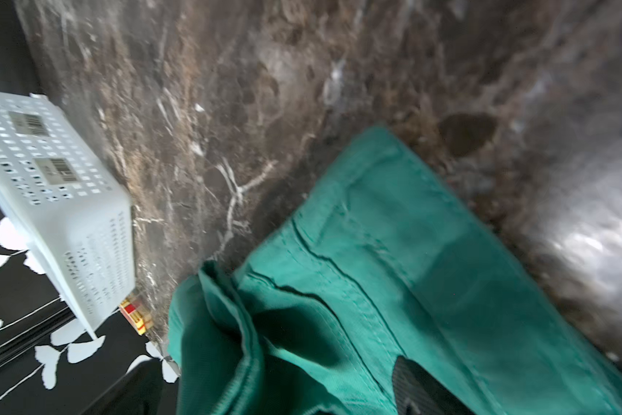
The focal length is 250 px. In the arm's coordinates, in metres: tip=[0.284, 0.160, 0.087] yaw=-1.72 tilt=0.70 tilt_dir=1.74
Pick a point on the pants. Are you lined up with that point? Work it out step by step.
Pants: pixel (404, 264)
Spot straight below the gripper: (339, 280)
Gap right in the image ~ 0.023 m
Gap up in the image ~ 0.021 m
Image right, in the arm's axes = (cos(yaw), sin(yaw)) = (cos(-1.72), sin(-1.72)) = (-0.149, -0.989)
Image up, in the arm's axes = (-sin(yaw), cos(yaw)) = (0.989, -0.149)
Move = gap right * image right + gap up * image up = 0.023 * (-0.149, -0.989) + 0.021 * (0.989, -0.149) = (0.017, -0.026) m
New position = tip + move = (0.284, 0.160) + (0.017, -0.026) = (0.301, 0.134) m
Length of the move = sqrt(0.017**2 + (-0.026)**2) = 0.031 m
Lined up (within 0.02 m)? 0.031 >= 0.02, so no
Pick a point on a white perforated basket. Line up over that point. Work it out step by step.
White perforated basket: pixel (54, 196)
Spot straight below the gripper: (339, 280)
Gap right in the image ~ -0.283 m
Gap up in the image ~ -0.037 m (as if seen from straight overhead; perspective puts the point's pixel above the landing spot)
Image right, in the arm's axes = (cos(yaw), sin(yaw)) = (cos(-1.72), sin(-1.72)) = (-0.149, -0.989)
Image up, in the arm's axes = (-sin(yaw), cos(yaw)) = (0.989, -0.149)
Move = gap right * image right + gap up * image up = -0.283 * (-0.149, -0.989) + (-0.037) * (0.989, -0.149) = (0.006, 0.285) m
New position = tip + move = (0.284, 0.160) + (0.006, 0.285) = (0.290, 0.445) m
Length of the move = sqrt(0.006**2 + 0.285**2) = 0.285 m
Lined up to begin with (within 0.02 m)? 0.285 >= 0.02, so no
